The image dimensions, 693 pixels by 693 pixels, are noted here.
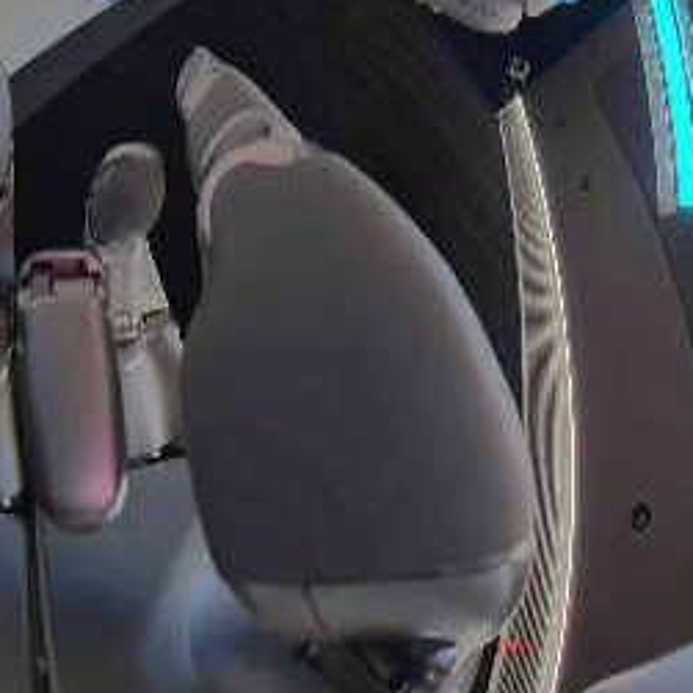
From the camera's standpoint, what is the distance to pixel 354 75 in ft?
4.436

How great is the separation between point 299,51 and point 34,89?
3.865ft

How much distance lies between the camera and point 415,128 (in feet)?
5.152

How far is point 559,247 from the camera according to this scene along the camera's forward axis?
174.5 centimetres

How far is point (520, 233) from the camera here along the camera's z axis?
6.362ft

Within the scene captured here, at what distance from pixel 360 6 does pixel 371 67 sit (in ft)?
1.292

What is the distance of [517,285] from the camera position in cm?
180.0

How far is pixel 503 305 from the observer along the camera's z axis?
1725 mm

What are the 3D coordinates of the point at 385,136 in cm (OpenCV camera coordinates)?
(17.8, -64.1, 138.0)

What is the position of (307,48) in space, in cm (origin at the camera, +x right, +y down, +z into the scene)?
(-9.8, -87.5, 119.3)

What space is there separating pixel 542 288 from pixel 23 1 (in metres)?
1.932

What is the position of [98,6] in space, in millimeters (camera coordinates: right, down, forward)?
(-185, -213, 191)

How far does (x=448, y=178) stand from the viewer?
1658mm

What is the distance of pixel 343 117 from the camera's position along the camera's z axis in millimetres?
1236

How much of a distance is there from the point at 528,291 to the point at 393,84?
39.28 inches

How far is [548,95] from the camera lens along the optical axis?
7.767 ft
